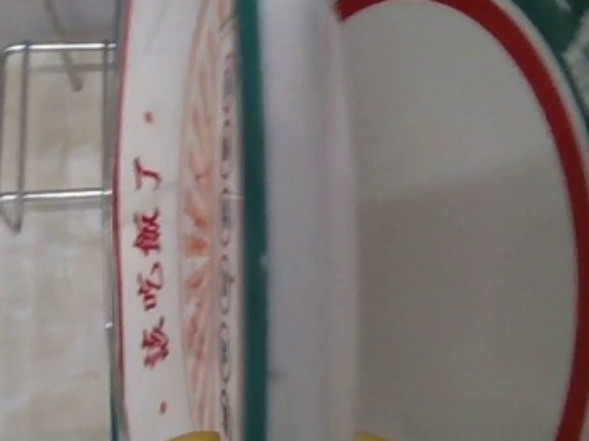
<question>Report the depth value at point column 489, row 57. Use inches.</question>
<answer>Around 4.9 in</answer>
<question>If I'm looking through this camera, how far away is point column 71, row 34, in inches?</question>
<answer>Around 10.4 in</answer>
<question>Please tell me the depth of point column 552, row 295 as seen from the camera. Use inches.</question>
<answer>Around 4.4 in</answer>
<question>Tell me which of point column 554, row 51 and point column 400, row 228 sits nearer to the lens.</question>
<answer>Point column 554, row 51</answer>
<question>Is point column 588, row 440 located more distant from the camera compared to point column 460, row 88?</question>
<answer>Nope</answer>
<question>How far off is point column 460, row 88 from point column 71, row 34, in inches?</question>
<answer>Around 7.4 in</answer>
